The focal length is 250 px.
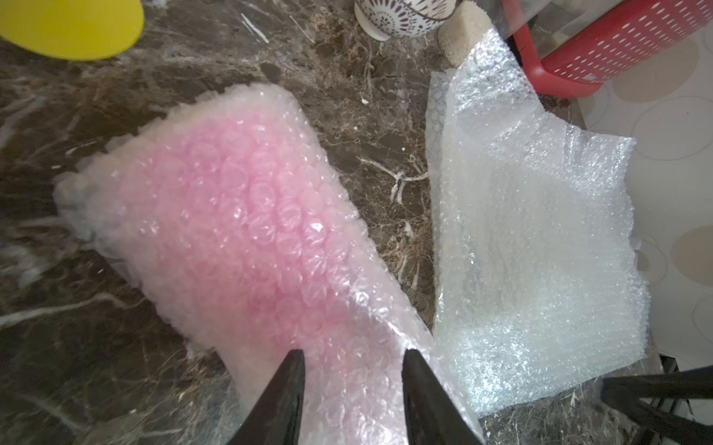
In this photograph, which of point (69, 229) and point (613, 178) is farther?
point (613, 178)

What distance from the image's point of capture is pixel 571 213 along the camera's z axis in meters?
0.33

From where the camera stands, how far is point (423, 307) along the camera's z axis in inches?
8.90

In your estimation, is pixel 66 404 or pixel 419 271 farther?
pixel 419 271

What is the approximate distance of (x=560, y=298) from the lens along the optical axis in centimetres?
30.1

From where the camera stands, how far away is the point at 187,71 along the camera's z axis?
0.17 meters

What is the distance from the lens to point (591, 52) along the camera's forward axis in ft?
1.09

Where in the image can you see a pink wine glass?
[246,216]

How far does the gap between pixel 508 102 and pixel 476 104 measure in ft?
0.14

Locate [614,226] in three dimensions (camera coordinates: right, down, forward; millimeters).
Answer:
(380, 6, 363)

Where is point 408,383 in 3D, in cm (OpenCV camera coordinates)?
(1.9, 5.3, 8.7)

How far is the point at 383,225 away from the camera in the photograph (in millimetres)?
222

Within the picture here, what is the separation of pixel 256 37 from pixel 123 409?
9.41 inches

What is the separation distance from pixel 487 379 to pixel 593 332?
212 millimetres

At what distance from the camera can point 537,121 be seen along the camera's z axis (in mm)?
299

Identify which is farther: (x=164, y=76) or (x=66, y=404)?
(x=164, y=76)

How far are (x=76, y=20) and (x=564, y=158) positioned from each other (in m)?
0.48

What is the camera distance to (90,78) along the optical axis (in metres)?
0.14
